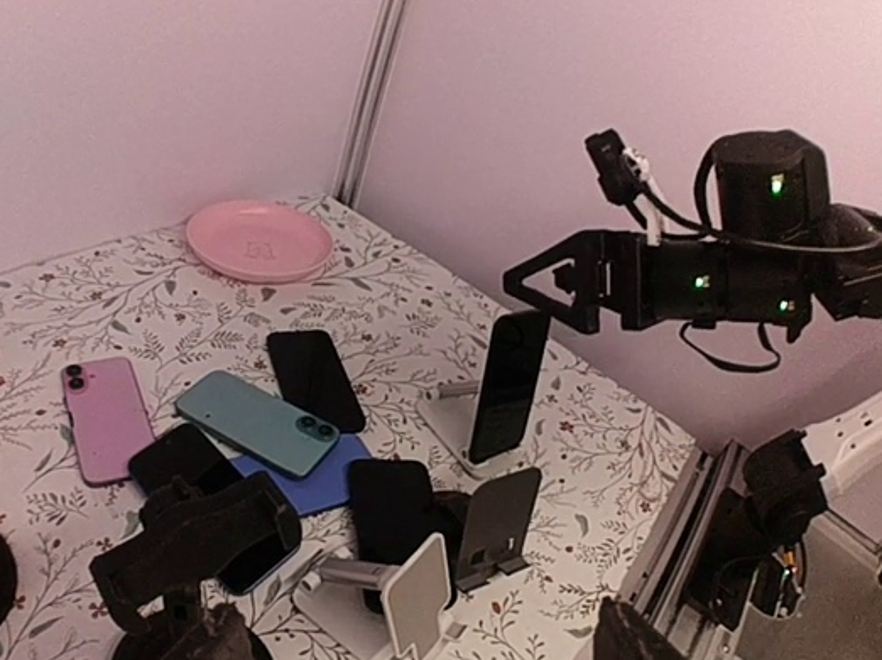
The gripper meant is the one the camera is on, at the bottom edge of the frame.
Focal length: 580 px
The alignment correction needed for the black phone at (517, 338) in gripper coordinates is 8.3cm to the right and 12.1cm down.
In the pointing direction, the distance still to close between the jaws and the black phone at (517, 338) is 38.6cm.
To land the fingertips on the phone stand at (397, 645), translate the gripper 1.5cm to the left, 22.2cm down and 15.0cm forward.
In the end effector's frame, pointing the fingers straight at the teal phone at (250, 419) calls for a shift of 15.2cm to the left and 18.7cm down.
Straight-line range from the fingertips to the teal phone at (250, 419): 42.9cm.
